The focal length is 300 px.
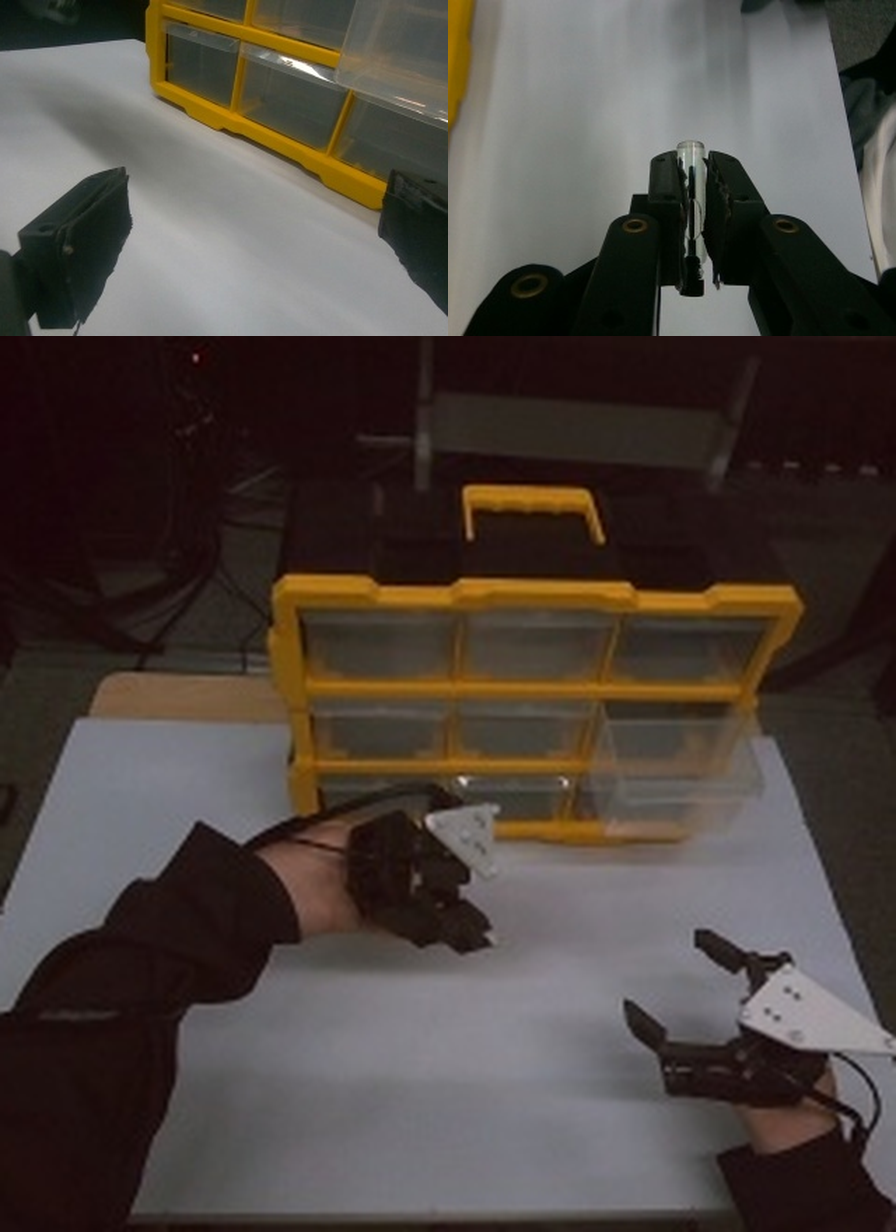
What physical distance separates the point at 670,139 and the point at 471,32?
8.61 inches

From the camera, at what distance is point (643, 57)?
0.282 meters

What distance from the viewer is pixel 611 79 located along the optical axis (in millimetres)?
275

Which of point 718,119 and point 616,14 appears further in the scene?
point 616,14

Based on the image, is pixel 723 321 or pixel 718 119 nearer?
pixel 723 321

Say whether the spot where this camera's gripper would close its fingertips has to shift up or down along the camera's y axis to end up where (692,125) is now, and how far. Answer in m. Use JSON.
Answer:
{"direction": "up", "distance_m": 0.045}

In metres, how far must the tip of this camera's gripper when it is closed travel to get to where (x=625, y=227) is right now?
0.047

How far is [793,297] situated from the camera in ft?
0.174

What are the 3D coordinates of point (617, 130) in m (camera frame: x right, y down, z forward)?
(-0.047, -0.032, 0.262)

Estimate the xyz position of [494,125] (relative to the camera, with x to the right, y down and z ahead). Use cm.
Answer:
(-15.5, -3.7, 26.0)

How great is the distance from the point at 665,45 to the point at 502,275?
0.240 metres

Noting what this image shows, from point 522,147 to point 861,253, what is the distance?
289mm

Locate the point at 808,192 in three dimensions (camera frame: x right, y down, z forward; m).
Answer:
(0.112, 0.020, 0.252)

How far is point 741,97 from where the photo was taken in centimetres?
27.4

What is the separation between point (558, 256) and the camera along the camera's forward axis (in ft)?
0.761

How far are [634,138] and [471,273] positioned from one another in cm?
16.5

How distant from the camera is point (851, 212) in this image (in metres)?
0.249

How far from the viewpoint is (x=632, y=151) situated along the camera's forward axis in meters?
0.257

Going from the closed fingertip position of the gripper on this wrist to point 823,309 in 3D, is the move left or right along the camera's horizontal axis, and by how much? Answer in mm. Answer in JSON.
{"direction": "right", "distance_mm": 17}

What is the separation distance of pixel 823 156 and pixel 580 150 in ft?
0.679

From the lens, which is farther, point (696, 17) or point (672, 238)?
point (696, 17)

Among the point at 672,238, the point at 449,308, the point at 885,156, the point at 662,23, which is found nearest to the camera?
the point at 672,238

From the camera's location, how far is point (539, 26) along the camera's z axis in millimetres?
288

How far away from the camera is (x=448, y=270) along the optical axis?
0.226 m

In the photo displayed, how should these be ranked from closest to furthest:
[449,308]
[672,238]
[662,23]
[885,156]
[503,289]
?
1. [503,289]
2. [672,238]
3. [449,308]
4. [662,23]
5. [885,156]

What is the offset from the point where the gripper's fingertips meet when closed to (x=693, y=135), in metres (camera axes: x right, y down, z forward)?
(0.012, -0.036, 0.149)

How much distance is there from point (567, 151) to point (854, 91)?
324 mm
